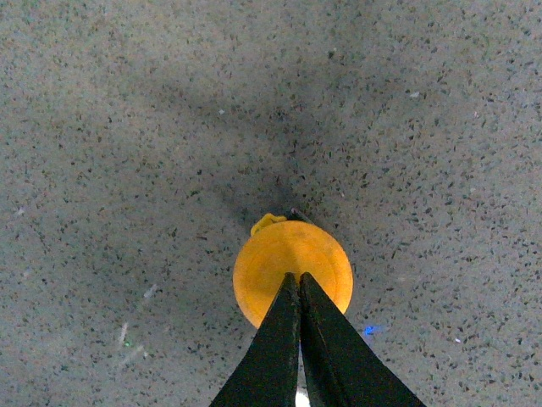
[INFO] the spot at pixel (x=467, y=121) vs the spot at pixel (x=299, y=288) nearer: spot at pixel (x=299, y=288)
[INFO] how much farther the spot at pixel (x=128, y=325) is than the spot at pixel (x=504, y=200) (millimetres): 32
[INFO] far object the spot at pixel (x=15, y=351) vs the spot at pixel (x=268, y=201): spot at pixel (x=15, y=351)
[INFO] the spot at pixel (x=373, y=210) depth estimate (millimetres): 162
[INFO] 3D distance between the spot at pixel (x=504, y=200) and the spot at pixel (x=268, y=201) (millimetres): 110
